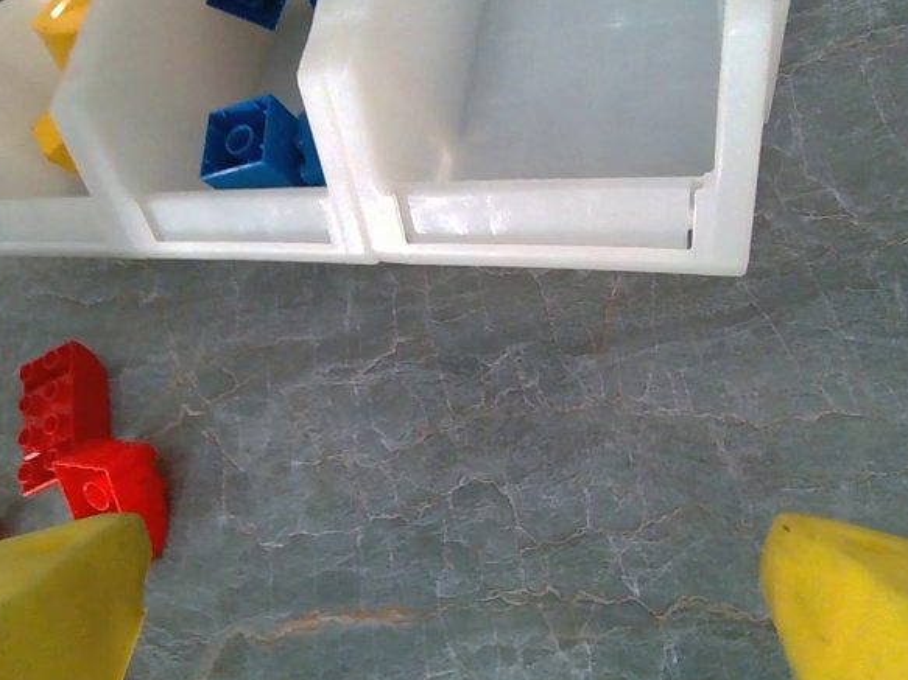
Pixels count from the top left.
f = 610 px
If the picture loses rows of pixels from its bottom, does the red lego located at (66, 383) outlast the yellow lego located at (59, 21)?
No.

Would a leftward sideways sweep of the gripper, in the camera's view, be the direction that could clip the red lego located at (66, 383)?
Yes.

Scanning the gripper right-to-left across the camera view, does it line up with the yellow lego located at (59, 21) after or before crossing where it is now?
After.

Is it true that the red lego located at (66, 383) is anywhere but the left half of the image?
No.

